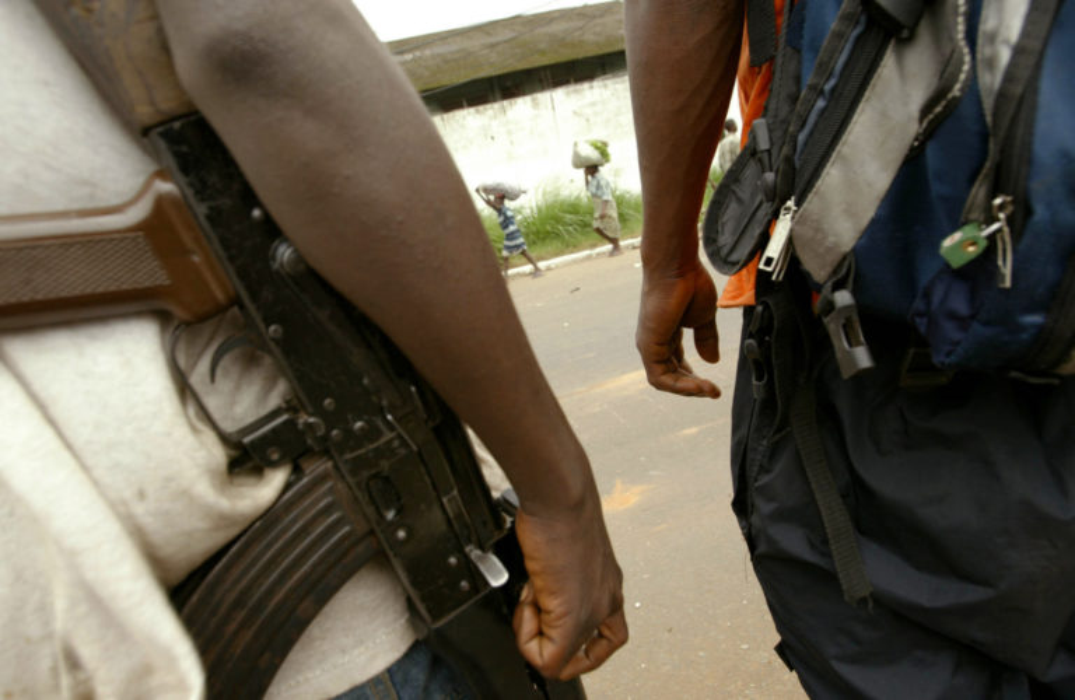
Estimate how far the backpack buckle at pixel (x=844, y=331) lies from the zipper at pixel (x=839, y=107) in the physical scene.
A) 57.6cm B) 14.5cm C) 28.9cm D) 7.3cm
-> B
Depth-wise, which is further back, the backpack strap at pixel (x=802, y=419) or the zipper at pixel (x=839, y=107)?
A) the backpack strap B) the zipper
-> A
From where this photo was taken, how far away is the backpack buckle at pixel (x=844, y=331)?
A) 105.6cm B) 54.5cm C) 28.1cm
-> B
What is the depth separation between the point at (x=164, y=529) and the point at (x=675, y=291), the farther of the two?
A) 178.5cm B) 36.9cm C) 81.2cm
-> B
